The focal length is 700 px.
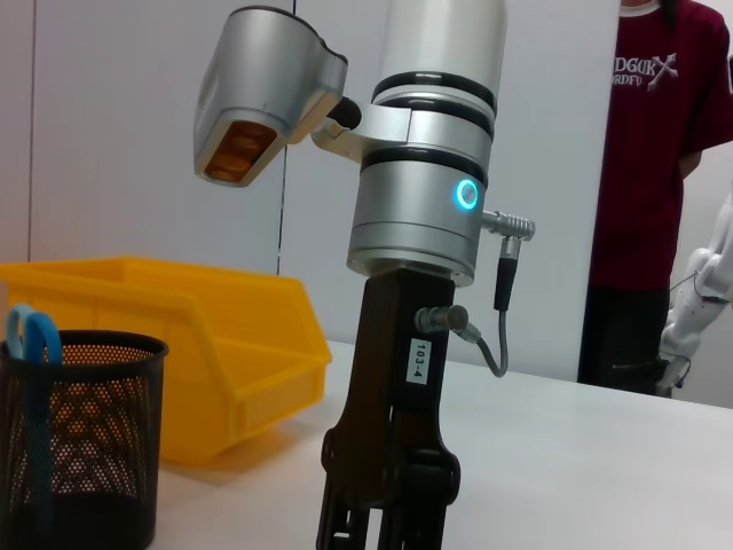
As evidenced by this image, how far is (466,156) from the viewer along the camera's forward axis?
324 millimetres

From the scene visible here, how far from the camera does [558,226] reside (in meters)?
0.83

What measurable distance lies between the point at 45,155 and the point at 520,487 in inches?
18.08

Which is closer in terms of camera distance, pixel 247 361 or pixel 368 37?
pixel 247 361

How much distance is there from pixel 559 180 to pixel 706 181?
5.906 ft

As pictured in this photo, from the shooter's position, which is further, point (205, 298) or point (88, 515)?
point (205, 298)

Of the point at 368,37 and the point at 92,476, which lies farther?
the point at 368,37

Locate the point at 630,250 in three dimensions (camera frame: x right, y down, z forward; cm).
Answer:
(52.1, -5.3, 134.9)

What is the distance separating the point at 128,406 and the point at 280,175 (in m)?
0.63

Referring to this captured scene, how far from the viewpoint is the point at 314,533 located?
0.40 metres

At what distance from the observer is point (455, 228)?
1.046ft

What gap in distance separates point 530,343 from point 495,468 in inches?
13.99

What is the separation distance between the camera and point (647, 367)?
1462 millimetres

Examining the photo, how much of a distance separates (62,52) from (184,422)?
0.34 metres

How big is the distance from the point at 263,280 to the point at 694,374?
7.266ft

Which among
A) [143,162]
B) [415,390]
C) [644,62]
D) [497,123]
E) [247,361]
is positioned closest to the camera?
[415,390]

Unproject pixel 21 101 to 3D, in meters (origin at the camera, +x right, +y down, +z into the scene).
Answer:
(-0.267, -0.140, 0.557)

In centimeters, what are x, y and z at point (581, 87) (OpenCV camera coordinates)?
(25.7, -22.0, 81.3)

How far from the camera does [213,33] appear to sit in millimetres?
776

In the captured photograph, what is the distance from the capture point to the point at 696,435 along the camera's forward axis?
2.112ft

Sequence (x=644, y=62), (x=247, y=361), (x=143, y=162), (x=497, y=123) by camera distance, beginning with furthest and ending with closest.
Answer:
(x=644, y=62) → (x=497, y=123) → (x=143, y=162) → (x=247, y=361)

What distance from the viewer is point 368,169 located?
0.34 meters

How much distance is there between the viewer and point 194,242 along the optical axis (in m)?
0.79
